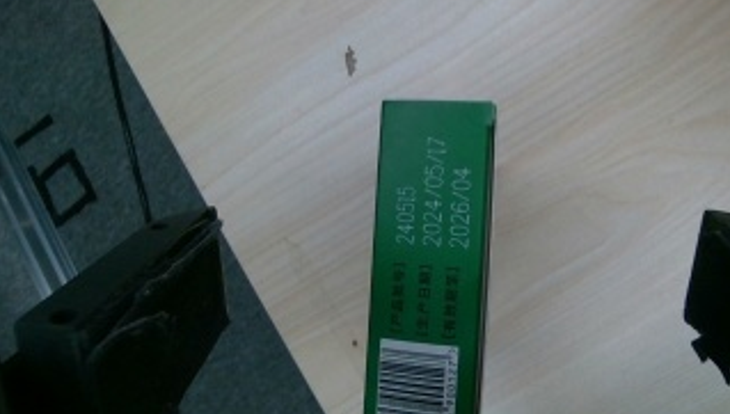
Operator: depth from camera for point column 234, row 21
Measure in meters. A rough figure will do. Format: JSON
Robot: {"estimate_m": 0.29}
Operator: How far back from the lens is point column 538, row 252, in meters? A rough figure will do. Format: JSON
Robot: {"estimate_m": 0.25}
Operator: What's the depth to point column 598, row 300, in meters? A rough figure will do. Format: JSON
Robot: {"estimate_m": 0.24}
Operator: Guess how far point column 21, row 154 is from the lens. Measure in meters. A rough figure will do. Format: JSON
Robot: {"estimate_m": 1.09}
